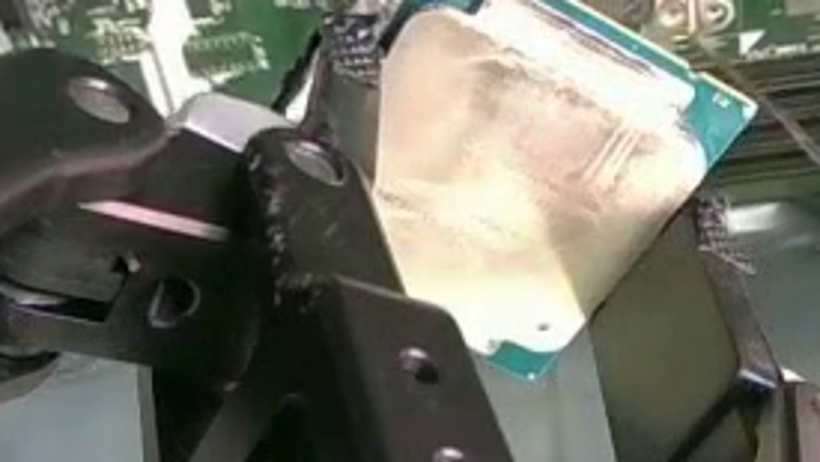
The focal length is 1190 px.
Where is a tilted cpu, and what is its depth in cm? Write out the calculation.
Position in the image: (538, 162)
Edges: (380, 92), (647, 243)
Apparent size = √((647 - 380)² + (243 - 92)²) = 307 px
Actual size ≈ 4.0 cm
Distance = focal length × actual size / apparent size = 1190 × 4.0 / 307 = 15.5 cm
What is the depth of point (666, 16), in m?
0.310
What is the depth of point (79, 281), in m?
0.102
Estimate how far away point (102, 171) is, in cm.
9.7
